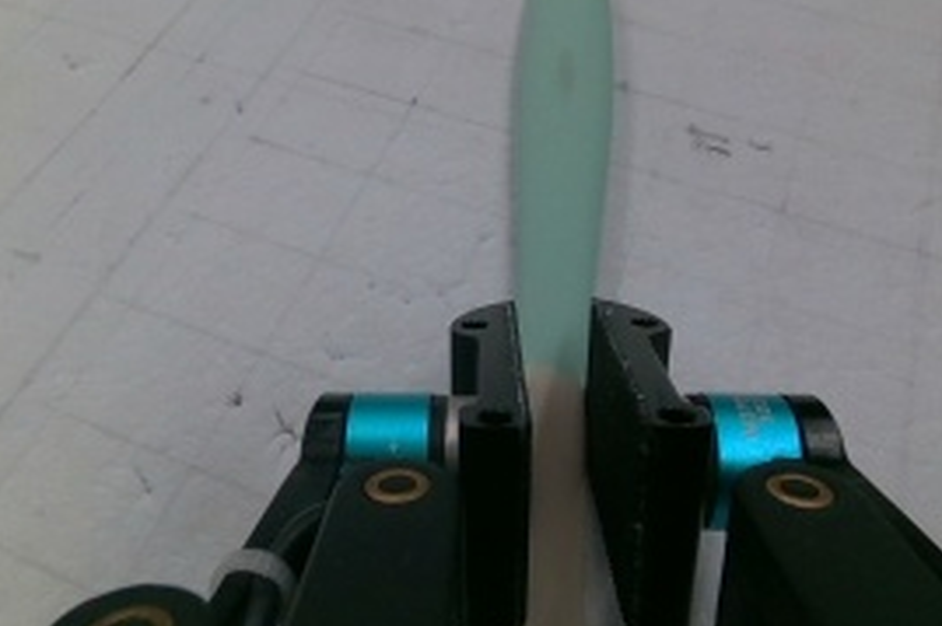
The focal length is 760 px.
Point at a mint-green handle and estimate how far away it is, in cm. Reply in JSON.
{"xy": [565, 61], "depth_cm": 15.2}
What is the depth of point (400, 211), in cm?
13.2
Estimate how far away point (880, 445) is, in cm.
11.2
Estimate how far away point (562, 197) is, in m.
0.132
